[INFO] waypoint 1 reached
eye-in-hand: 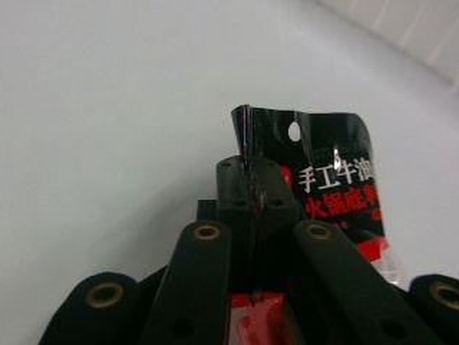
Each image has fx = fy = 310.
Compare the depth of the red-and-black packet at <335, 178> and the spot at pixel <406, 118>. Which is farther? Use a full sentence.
For the red-and-black packet at <335, 178> versus the spot at pixel <406, 118>, the deeper object is the spot at pixel <406, 118>.

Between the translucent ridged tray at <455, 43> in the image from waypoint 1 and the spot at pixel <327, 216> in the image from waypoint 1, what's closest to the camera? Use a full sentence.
Looking at the translucent ridged tray at <455, 43> in the image from waypoint 1 and the spot at pixel <327, 216> in the image from waypoint 1, what sits nearer the lens is the spot at pixel <327, 216> in the image from waypoint 1.

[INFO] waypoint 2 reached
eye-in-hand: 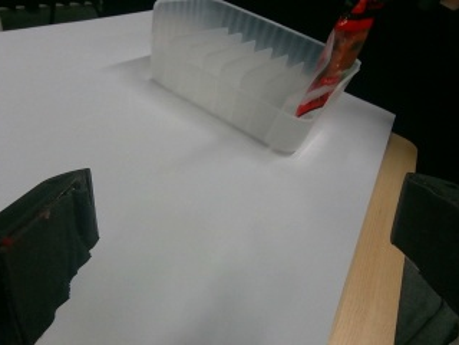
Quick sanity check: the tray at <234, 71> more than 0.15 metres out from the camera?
Yes

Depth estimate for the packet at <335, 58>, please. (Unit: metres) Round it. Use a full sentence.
The packet at <335, 58> lies at roughly 0.31 metres from the camera.

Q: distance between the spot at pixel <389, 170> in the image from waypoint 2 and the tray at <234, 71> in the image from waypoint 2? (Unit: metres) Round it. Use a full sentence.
The straight-line distance between the spot at pixel <389, 170> in the image from waypoint 2 and the tray at <234, 71> in the image from waypoint 2 is 0.25 metres.

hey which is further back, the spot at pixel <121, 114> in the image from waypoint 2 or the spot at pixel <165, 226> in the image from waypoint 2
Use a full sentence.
Out of the spot at pixel <121, 114> in the image from waypoint 2 and the spot at pixel <165, 226> in the image from waypoint 2, the one further from the camera is the spot at pixel <121, 114> in the image from waypoint 2.

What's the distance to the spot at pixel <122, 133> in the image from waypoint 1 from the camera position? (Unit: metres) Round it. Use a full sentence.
Measured from the camera, the spot at pixel <122, 133> in the image from waypoint 1 is 0.20 metres away.

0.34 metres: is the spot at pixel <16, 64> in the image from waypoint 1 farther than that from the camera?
No

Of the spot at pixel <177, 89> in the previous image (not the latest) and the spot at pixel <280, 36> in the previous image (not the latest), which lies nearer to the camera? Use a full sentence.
Comparing how far the spot at pixel <177, 89> in the previous image (not the latest) and the spot at pixel <280, 36> in the previous image (not the latest) are from the camera, the nearer is the spot at pixel <177, 89> in the previous image (not the latest).

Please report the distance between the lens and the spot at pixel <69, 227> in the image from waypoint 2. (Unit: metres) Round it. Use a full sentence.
The photo places the spot at pixel <69, 227> in the image from waypoint 2 at a depth of 0.07 metres.

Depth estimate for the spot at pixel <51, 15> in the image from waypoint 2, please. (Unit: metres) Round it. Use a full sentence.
Looking through the camera, the spot at pixel <51, 15> in the image from waypoint 2 is about 1.93 metres away.

